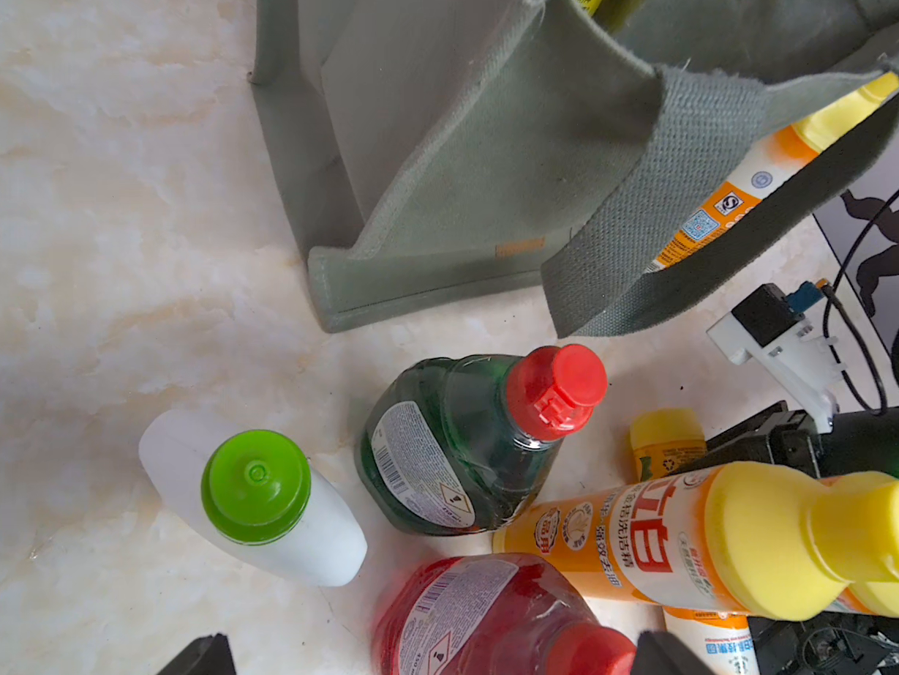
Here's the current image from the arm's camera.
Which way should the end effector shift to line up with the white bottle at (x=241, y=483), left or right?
For the white bottle at (x=241, y=483), it's left.
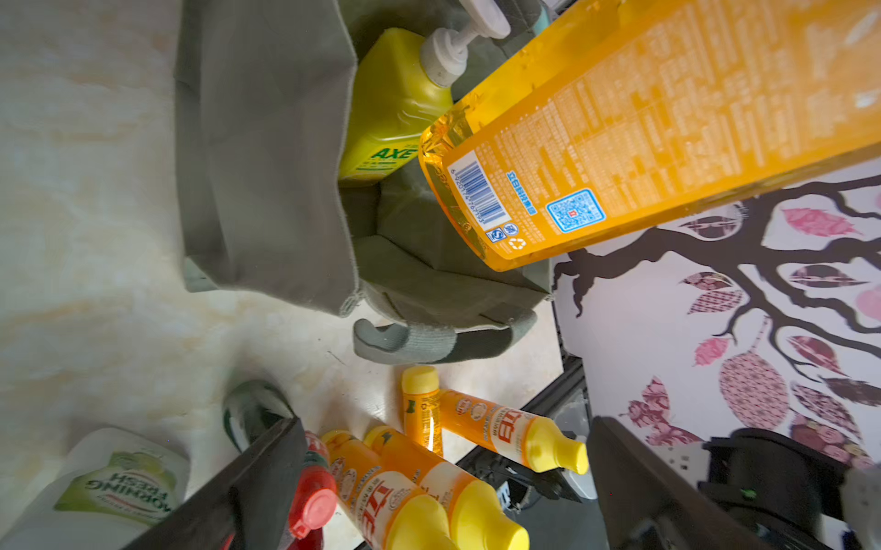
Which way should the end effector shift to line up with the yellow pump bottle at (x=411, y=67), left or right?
For the yellow pump bottle at (x=411, y=67), it's left.
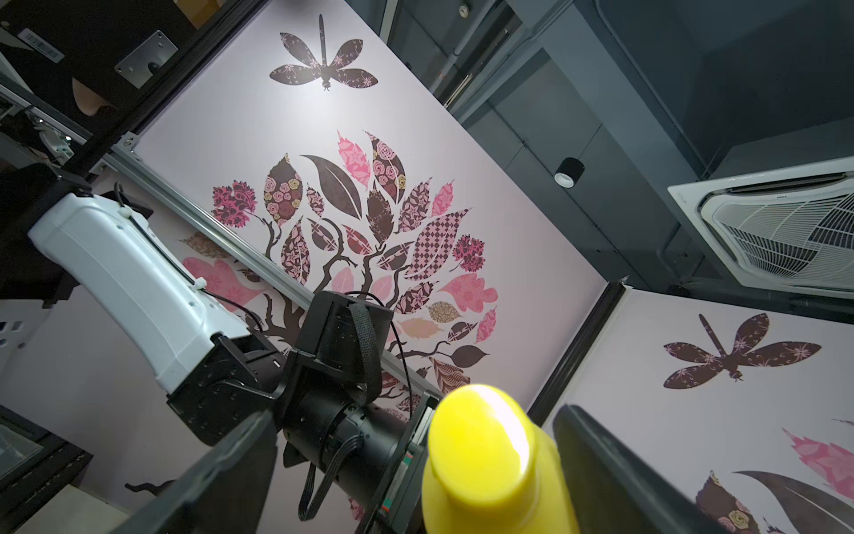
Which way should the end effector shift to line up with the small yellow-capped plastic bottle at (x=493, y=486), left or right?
For the small yellow-capped plastic bottle at (x=493, y=486), it's right.
